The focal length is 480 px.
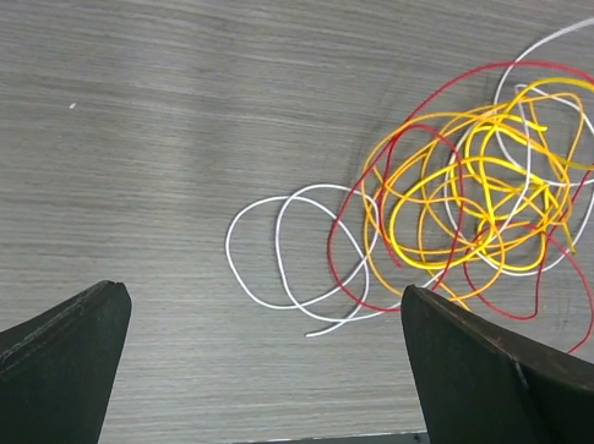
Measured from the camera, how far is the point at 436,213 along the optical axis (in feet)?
1.147

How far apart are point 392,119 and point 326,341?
160mm

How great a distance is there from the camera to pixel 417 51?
32.5cm

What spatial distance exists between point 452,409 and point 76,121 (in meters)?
0.245

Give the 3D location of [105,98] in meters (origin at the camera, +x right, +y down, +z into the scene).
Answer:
(-0.109, -0.070, 0.270)

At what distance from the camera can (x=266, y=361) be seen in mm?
328

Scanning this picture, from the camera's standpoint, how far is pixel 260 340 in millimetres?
324

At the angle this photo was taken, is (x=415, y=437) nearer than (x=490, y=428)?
No

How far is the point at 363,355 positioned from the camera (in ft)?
1.152

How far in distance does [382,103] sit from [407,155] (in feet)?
0.131

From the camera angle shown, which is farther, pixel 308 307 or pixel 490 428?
pixel 308 307

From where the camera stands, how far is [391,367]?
0.360m

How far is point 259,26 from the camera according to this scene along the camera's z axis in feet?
0.952

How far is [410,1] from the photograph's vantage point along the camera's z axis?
317 mm

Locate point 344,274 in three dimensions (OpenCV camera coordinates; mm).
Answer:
(33, 37, 335)

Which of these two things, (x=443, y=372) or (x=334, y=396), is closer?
(x=443, y=372)

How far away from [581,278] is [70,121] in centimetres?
40.1

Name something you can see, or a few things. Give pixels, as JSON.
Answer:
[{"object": "cables", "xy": [470, 197]}]
